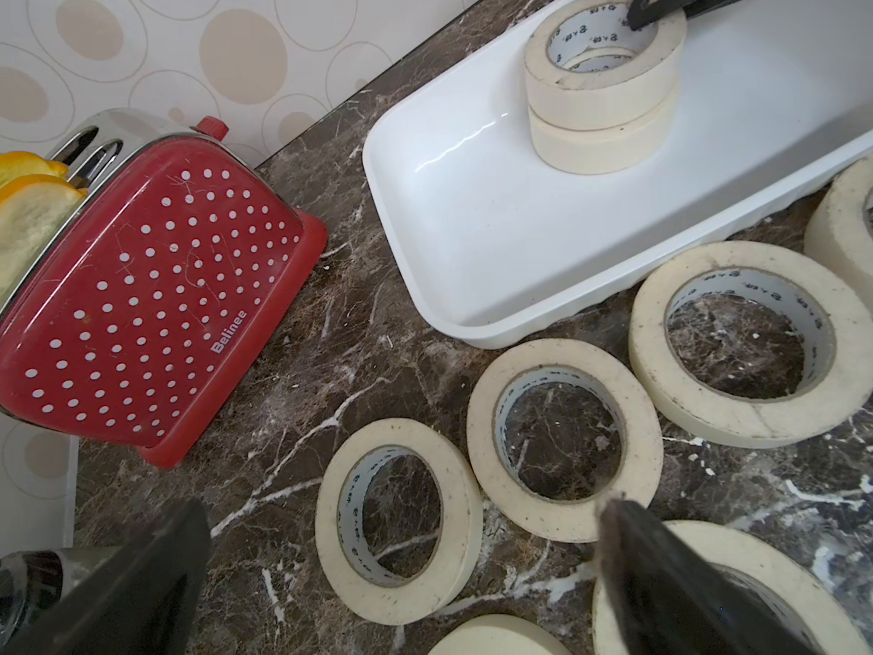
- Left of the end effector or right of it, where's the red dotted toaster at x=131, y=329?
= left
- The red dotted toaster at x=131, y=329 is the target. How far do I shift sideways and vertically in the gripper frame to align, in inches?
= 8.3 left / 3.4 down
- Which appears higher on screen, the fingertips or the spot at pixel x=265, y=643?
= the fingertips
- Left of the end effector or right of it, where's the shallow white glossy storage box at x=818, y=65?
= right
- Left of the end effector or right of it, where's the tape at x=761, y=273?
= right
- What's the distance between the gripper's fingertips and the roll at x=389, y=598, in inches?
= 8.3
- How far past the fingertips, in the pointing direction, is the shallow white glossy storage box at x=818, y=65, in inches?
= 11.0
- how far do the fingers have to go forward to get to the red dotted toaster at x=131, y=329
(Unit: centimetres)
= 21.2
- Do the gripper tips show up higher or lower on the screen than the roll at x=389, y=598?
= higher
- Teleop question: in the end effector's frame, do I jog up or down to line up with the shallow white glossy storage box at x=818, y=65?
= up
